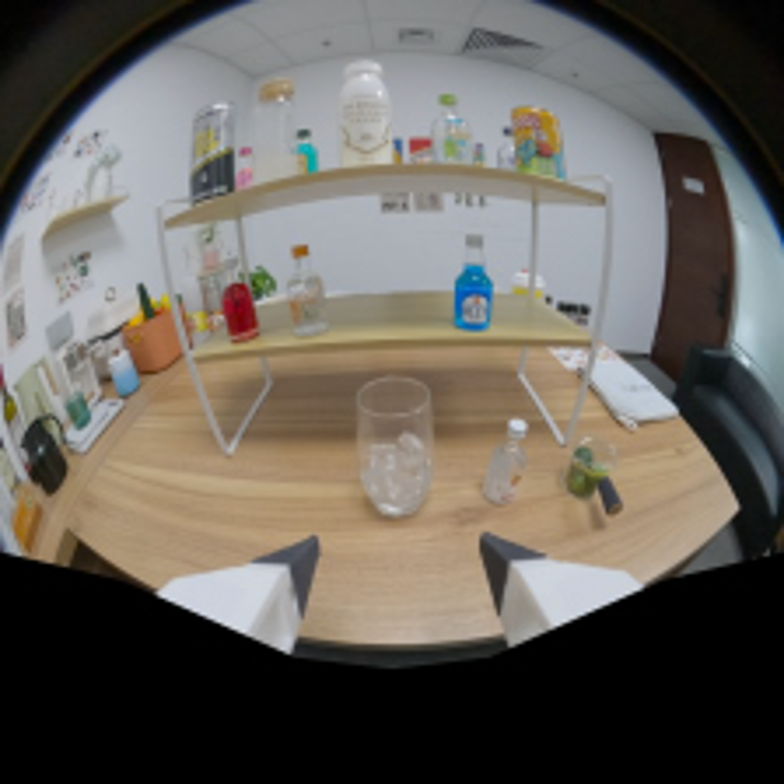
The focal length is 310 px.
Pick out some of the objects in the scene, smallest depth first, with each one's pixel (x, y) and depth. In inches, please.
- clear glass bottle: [505, 155]; 10.9 in
- small clear bottle: [505, 467]; 11.0 in
- clear drinking glass: [593, 460]; 11.0 in
- blue liquid bottle: [474, 292]; 11.2 in
- clear glass bottle: [306, 288]; 11.3 in
- clear glass bottle: [306, 152]; 11.3 in
- clear drinking glass: [393, 414]; 11.7 in
- red liquid bottle: [239, 313]; 11.9 in
- two-tier wooden shelf: [383, 320]; 13.6 in
- orange box: [152, 344]; 23.8 in

